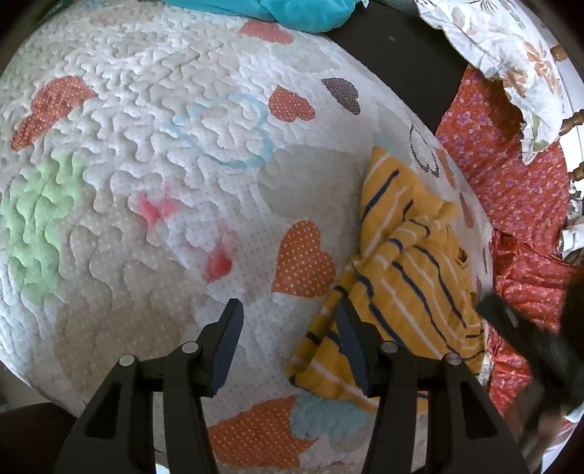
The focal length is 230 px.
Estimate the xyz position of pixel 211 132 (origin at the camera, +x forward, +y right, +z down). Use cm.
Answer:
(15.6, -6.4, -9.1)

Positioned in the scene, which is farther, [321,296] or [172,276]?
[321,296]

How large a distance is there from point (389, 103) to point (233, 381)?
0.482 meters

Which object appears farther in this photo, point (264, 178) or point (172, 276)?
point (264, 178)

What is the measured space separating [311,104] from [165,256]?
22.8 cm

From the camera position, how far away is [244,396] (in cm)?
12.2

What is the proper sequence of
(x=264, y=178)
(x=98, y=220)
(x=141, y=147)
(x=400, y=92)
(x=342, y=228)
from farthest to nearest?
1. (x=400, y=92)
2. (x=342, y=228)
3. (x=264, y=178)
4. (x=141, y=147)
5. (x=98, y=220)

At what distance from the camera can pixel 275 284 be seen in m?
0.152

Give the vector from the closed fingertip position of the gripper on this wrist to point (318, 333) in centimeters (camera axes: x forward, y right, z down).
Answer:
(2.3, 2.1, 3.0)

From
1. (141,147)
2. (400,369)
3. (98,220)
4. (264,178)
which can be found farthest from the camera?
(264,178)

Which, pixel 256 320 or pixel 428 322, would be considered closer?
pixel 256 320

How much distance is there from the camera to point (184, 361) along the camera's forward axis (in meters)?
0.065

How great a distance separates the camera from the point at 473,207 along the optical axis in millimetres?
459

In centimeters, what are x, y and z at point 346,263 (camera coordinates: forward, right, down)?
(18.9, 4.9, 1.6)

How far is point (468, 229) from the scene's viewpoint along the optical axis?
397 millimetres

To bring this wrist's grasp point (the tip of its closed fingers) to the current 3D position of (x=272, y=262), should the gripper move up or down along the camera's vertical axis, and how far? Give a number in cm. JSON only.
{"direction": "up", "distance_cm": 2.3}

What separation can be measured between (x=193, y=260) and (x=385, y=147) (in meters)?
0.288

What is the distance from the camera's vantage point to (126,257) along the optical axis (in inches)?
4.17

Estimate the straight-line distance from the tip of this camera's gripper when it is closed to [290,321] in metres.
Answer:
0.027

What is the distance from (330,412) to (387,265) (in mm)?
133

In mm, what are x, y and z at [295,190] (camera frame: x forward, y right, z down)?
(182, 4, -45)

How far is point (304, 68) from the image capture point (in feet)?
0.794

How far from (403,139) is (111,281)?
42.0 cm

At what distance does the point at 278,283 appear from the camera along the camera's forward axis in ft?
0.502

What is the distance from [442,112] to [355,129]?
0.351m

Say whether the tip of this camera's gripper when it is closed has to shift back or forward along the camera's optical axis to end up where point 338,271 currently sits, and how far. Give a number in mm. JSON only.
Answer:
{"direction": "forward", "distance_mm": 51}

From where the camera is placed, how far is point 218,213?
0.473 feet
